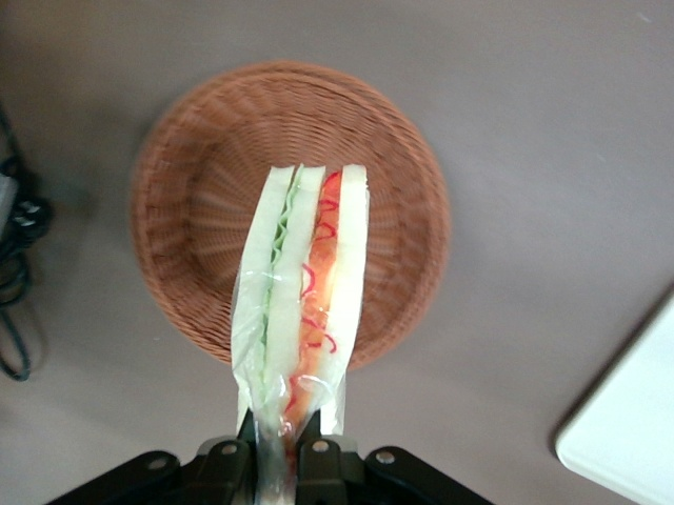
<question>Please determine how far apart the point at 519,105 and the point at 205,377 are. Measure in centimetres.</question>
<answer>44.6</answer>
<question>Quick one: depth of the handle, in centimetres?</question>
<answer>No handle in this image</answer>
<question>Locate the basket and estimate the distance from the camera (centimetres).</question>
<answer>201,179, 40.4 centimeters</answer>
